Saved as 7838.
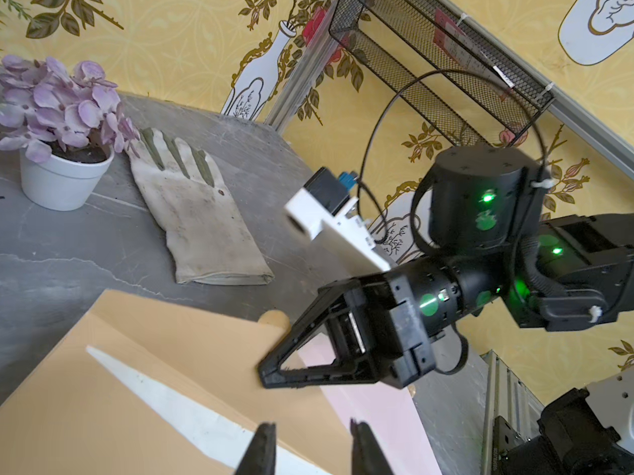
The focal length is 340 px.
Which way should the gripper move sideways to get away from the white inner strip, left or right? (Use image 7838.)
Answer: right
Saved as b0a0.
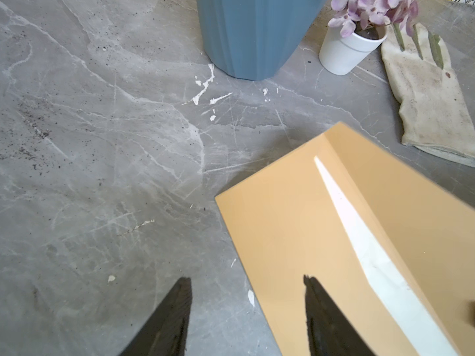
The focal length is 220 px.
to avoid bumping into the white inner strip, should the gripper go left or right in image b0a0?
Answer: left
